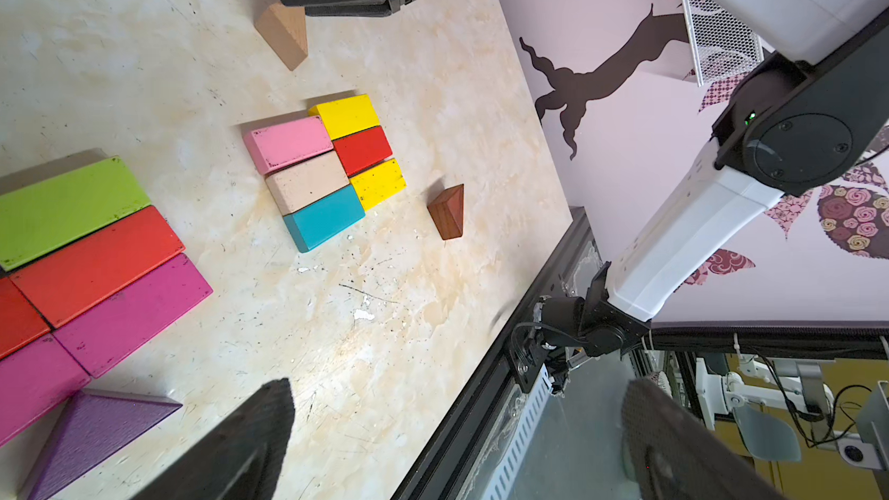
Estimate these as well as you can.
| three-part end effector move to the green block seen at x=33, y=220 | Left: 197 millimetres / up: 5 millimetres / forward: 83 millimetres |
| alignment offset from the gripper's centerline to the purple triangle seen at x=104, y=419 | Left: 159 millimetres / down: 69 millimetres |
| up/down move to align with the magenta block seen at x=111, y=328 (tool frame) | Down: 48 millimetres |
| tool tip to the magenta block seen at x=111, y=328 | 193 millimetres |
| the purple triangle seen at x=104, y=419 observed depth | 162 millimetres |
